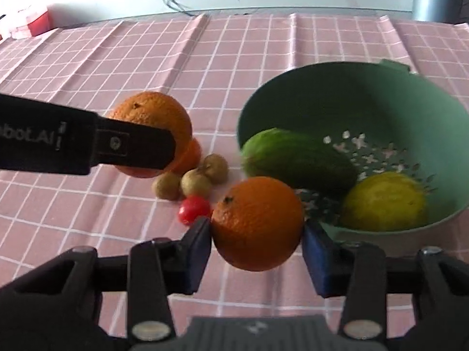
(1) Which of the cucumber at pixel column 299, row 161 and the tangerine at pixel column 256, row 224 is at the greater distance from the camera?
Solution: cucumber
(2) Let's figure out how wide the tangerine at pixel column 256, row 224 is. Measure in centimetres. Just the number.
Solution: 3.3
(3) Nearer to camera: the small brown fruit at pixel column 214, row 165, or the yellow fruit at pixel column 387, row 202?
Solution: yellow fruit
